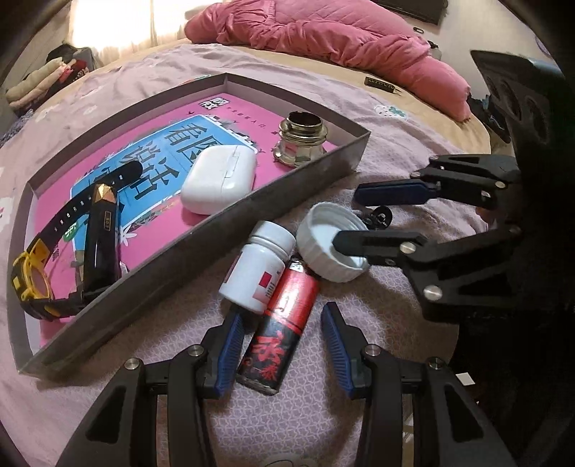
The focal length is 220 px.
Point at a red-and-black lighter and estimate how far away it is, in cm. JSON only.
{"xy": [278, 334], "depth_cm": 10.2}
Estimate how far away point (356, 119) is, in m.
0.250
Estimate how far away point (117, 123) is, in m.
0.168
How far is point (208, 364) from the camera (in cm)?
7.2
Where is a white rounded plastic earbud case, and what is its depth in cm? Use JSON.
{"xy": [219, 181], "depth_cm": 11.7}
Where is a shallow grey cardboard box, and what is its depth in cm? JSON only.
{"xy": [215, 230], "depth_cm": 10.2}
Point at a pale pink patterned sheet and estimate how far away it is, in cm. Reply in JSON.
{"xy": [280, 424], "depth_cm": 8.2}
